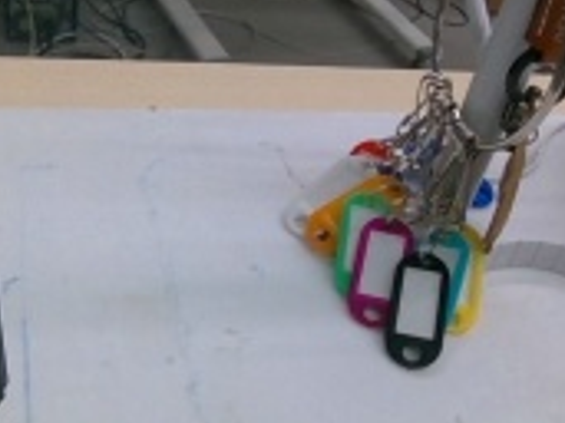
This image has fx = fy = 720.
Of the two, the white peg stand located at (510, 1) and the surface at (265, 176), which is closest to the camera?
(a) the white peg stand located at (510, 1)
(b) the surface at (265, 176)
a
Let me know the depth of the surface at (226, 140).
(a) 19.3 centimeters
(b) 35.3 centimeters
b
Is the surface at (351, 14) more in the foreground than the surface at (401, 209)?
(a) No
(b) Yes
a
